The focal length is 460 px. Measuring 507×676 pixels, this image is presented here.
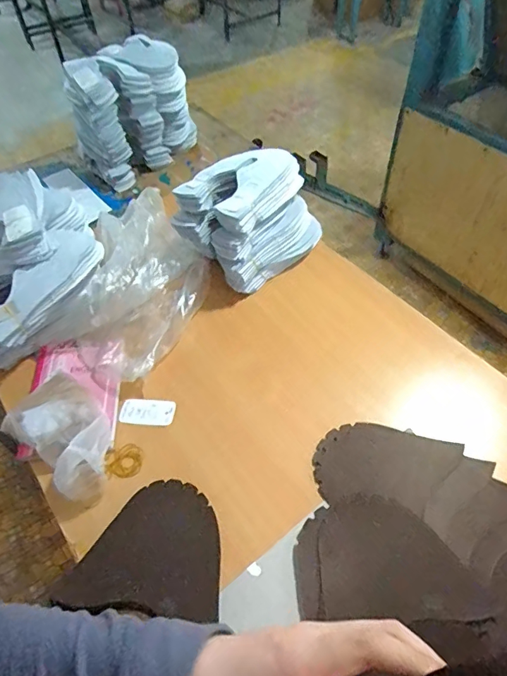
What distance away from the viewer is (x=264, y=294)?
3.237ft

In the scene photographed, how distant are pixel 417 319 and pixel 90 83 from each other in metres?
0.951

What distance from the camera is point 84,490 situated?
2.522ft

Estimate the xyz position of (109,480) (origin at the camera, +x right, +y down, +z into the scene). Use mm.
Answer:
(-245, 242, 784)

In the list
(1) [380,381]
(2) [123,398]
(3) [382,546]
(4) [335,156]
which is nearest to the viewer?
(3) [382,546]

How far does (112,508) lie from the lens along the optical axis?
2.566 feet

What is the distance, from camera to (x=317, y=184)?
156.1 cm

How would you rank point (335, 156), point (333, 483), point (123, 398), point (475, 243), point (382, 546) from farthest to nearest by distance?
1. point (335, 156)
2. point (475, 243)
3. point (123, 398)
4. point (333, 483)
5. point (382, 546)

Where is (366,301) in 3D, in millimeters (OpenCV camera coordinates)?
(258, -84, 1048)

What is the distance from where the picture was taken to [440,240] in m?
1.761

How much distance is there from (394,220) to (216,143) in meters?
0.794

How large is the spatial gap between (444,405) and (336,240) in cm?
141.6

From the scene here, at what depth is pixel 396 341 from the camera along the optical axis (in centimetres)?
100.9

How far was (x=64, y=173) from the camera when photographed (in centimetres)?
127.3

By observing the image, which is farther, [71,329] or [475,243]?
[475,243]

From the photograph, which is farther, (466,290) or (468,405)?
(466,290)

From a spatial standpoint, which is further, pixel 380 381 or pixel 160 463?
pixel 380 381

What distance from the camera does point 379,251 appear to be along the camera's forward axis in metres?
1.991

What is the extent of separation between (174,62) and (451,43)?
0.935m

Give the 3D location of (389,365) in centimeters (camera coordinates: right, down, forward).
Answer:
(28.9, 5.9, 98.3)

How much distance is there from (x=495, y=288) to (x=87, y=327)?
1411 mm

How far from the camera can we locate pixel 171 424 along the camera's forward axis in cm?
84.5

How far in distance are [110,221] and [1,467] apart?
942mm
